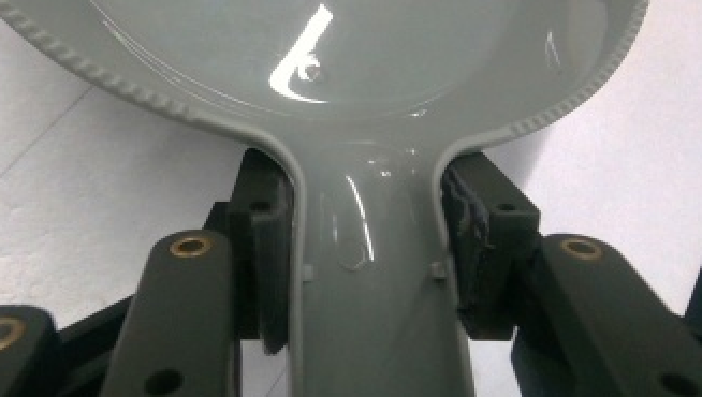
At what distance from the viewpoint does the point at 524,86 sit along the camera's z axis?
4.62 inches

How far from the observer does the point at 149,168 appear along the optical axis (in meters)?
0.130

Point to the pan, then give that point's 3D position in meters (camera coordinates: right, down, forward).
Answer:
(357,28), at (0.002, -0.045, 0.126)

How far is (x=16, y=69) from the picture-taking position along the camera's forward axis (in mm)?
129

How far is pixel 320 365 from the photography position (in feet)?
0.269

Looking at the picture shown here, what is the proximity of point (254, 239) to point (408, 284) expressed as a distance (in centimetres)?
3.1

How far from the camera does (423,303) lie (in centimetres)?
8.8

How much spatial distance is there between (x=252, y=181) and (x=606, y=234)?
0.428 ft

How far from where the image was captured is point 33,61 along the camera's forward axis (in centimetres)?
13.1

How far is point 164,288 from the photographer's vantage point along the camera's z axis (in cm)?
6.6

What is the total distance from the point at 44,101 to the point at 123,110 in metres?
0.021

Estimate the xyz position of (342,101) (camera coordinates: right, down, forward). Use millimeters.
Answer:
(-2, -24, 118)

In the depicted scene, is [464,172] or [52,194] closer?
[464,172]

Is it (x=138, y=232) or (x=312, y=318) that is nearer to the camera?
(x=312, y=318)

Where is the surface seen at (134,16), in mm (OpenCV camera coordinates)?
(-50, -42, 108)

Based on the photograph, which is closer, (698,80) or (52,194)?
(52,194)

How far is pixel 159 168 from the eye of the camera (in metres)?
0.131
